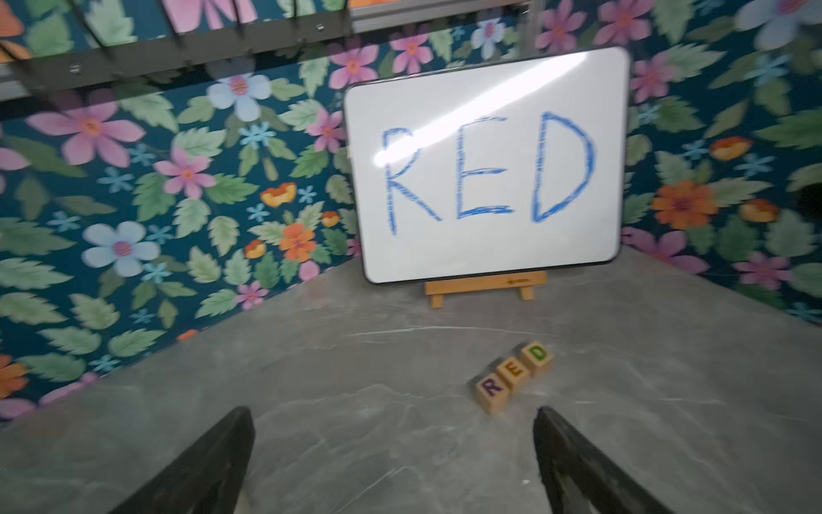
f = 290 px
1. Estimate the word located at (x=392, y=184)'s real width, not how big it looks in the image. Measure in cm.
9.0
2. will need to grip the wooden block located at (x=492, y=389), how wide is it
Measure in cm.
3.8
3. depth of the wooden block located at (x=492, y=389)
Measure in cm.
36.0
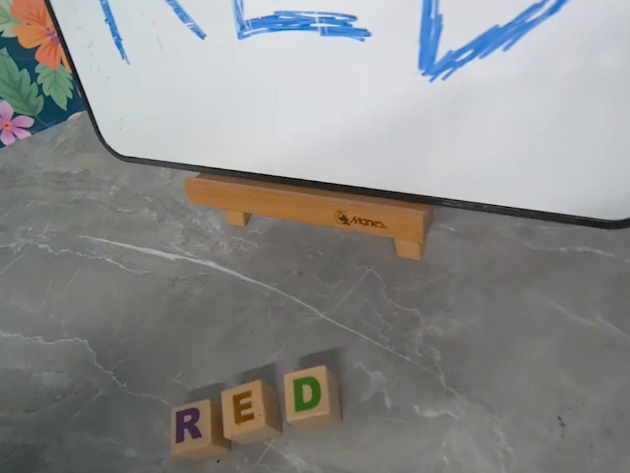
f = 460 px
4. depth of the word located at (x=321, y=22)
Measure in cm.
26.6
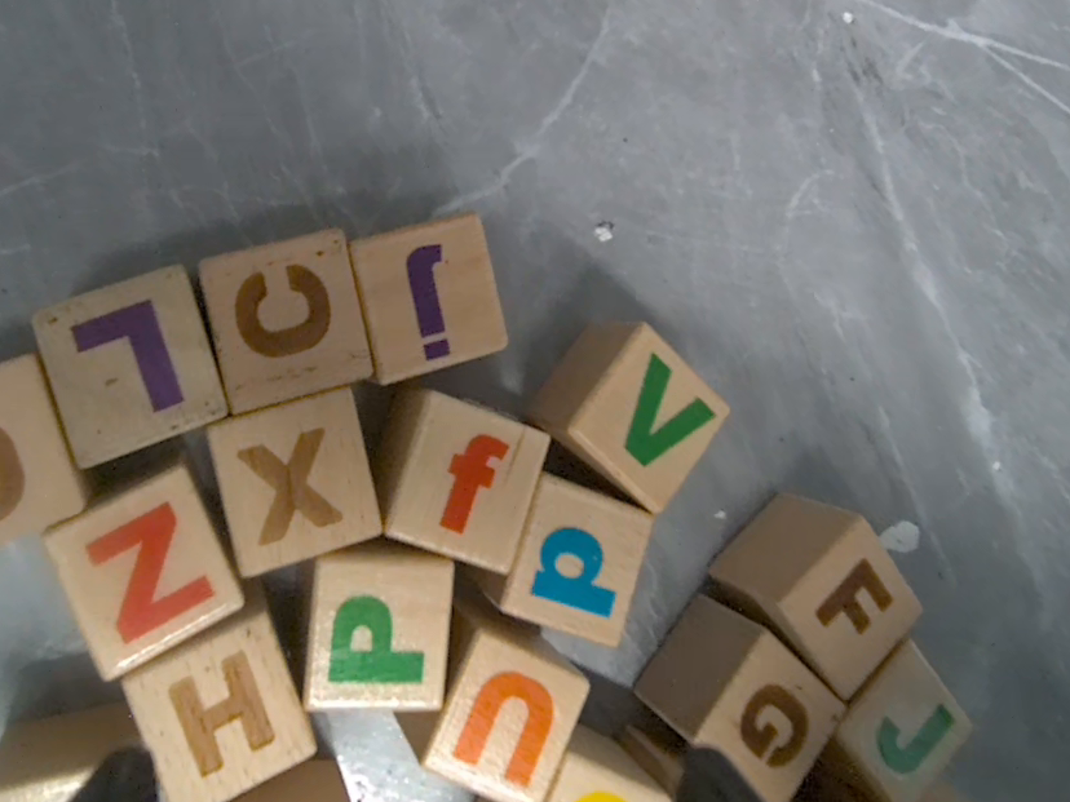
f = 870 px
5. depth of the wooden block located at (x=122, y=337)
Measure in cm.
16.3
